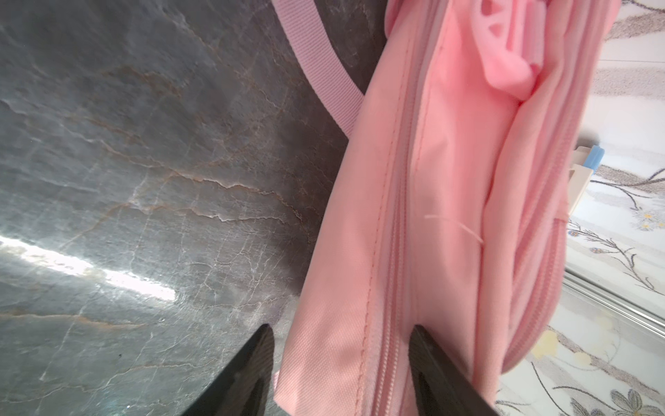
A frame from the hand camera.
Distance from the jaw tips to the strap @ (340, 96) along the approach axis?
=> Roughly 0.129 meters ahead of the tips.
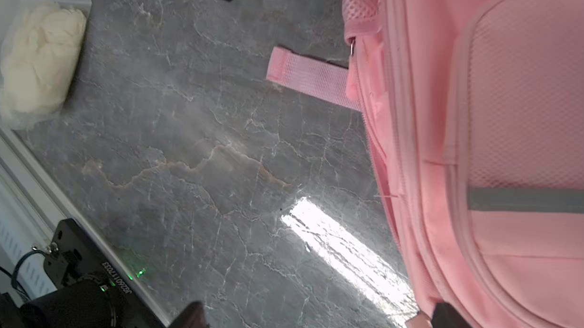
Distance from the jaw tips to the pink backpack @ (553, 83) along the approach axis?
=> Roughly 0.071 meters ahead of the tips.
